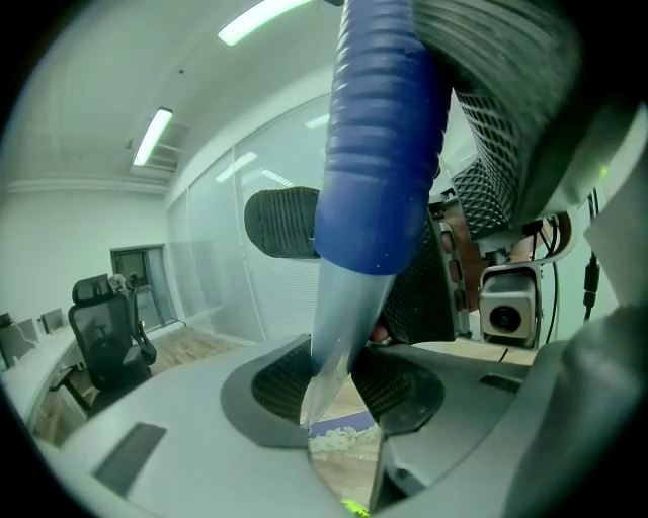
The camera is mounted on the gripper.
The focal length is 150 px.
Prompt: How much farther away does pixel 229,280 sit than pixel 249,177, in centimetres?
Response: ~28 cm

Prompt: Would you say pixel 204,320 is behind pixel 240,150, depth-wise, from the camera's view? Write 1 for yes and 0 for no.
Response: 1

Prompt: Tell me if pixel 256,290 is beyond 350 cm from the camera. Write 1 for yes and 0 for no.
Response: 0

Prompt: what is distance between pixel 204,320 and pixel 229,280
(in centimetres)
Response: ~128 cm

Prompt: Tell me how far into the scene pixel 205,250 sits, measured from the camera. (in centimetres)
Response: ~174 cm

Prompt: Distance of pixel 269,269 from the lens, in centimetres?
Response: ~137 cm

